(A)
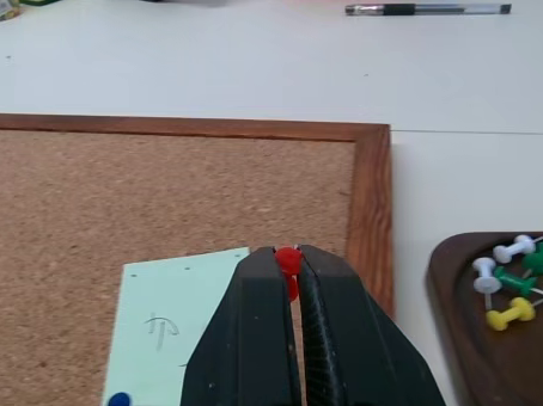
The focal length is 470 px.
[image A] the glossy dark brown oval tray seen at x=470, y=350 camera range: 156 mm
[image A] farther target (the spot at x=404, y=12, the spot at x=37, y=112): The spot at x=404, y=12
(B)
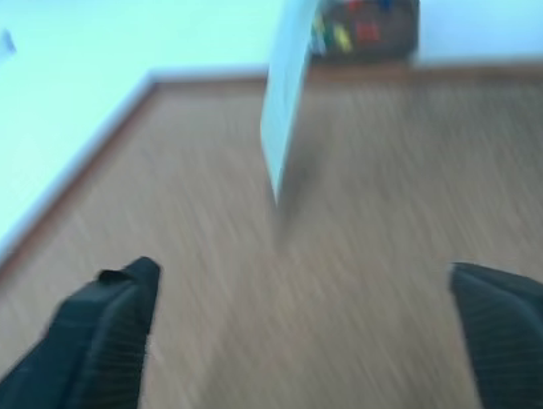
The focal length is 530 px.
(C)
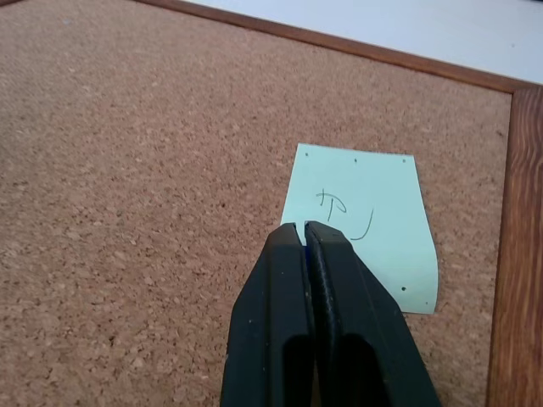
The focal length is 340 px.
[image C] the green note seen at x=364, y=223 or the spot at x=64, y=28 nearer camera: The green note seen at x=364, y=223
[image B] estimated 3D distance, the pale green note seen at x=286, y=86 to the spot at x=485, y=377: 149 mm
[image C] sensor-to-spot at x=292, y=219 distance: 123 mm
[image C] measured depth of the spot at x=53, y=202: 124 mm
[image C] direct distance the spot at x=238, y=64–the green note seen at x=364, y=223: 135 mm
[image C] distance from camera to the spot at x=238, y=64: 205 mm
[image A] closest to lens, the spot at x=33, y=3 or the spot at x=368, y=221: The spot at x=368, y=221
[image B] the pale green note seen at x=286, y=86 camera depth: 213 mm
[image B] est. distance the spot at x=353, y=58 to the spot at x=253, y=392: 224 mm
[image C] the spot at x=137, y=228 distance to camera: 118 mm
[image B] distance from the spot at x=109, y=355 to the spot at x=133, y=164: 234 mm
